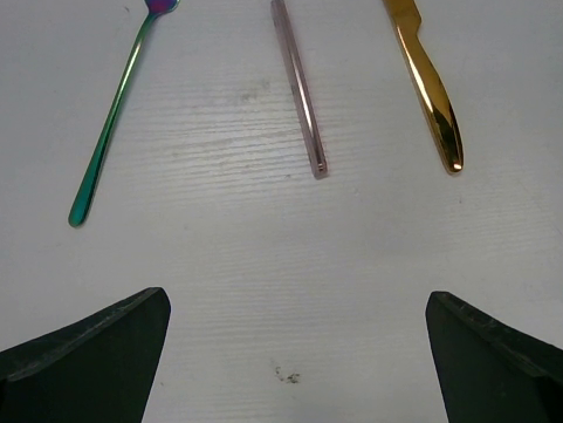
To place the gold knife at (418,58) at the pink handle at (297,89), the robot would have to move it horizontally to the left in the image.
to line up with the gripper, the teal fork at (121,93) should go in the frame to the right.
